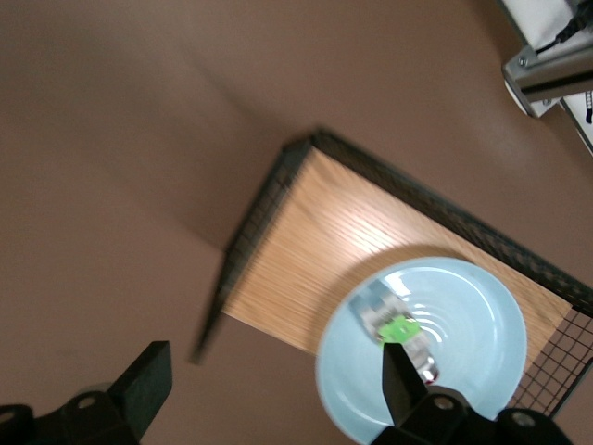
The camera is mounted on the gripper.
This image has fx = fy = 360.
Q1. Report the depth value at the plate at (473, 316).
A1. Depth: 32.0 centimetres.

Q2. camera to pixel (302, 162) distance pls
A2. It's 28.3 centimetres away.

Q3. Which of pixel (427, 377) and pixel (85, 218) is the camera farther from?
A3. That would be pixel (85, 218).

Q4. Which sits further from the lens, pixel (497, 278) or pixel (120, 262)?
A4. It would be pixel (120, 262).

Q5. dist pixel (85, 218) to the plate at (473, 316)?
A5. Approximately 43.5 centimetres.

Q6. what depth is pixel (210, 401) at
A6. I'd estimate 49.0 centimetres.

